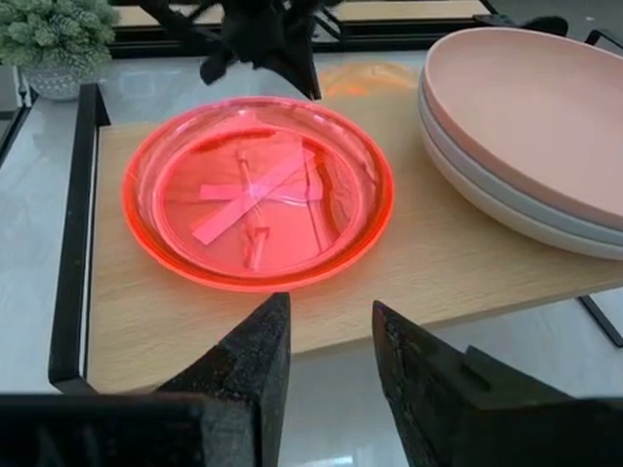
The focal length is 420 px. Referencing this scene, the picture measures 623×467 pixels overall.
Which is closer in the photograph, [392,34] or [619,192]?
[619,192]

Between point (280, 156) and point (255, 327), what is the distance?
204 mm

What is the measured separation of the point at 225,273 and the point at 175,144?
0.356 ft

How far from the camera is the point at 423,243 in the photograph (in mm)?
245

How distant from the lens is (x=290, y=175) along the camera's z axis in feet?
0.867

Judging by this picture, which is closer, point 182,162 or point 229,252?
point 229,252

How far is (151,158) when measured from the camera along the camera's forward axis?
255 mm

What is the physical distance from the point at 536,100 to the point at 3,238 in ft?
1.624

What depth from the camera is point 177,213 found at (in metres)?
0.239

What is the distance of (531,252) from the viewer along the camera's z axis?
24.6 cm

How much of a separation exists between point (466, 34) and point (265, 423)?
0.311 meters

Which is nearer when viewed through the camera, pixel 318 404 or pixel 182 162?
pixel 182 162

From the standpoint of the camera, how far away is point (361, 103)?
32.0 centimetres

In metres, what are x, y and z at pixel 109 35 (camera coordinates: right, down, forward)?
(-0.253, -0.247, 0.507)

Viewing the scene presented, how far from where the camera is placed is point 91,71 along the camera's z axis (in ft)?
1.687

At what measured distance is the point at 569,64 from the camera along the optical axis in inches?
12.81

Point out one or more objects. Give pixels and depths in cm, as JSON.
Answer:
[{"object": "hot pink plate", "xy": [256, 192], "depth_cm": 25.4}, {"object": "plates", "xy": [517, 214], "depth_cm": 21.9}]

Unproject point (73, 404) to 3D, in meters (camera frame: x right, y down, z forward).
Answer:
(-0.021, 0.015, 0.035)
